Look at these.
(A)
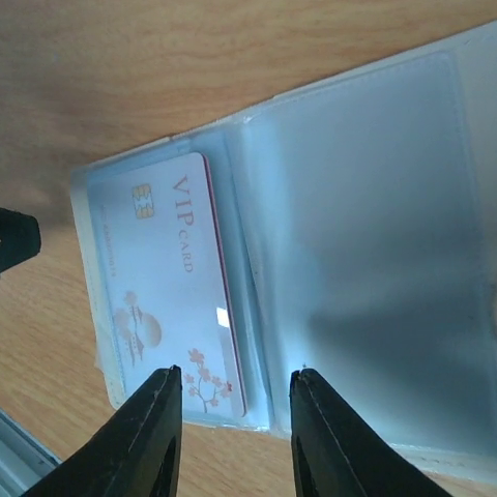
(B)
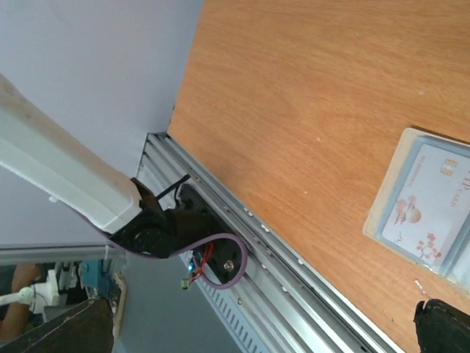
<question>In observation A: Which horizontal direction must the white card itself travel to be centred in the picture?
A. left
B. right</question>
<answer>B.</answer>
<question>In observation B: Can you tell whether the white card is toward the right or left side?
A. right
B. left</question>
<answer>A.</answer>
